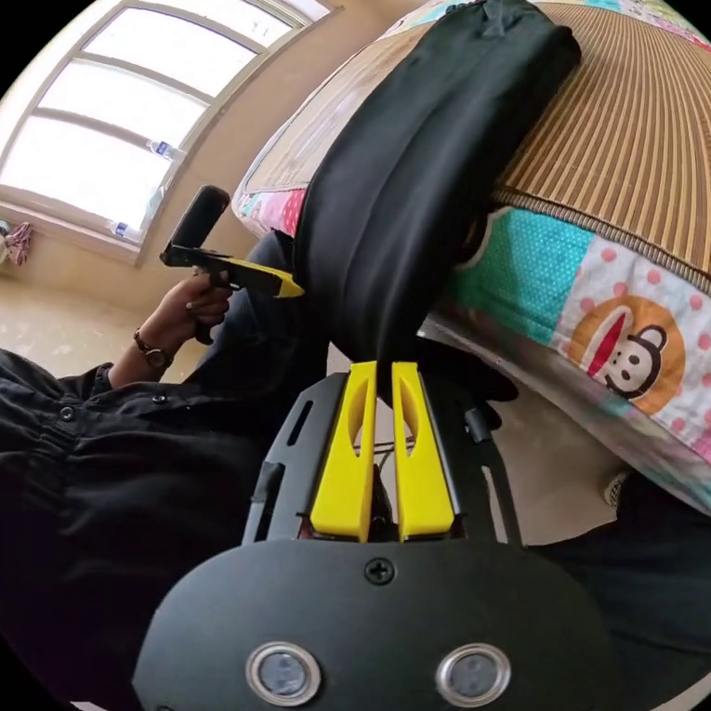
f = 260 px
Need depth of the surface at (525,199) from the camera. Approximately 127 millimetres
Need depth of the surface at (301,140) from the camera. Approximately 526 millimetres
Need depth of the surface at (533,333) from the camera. Approximately 141 millimetres
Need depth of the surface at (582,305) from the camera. Approximately 109 millimetres
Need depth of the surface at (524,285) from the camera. Approximately 138 millimetres
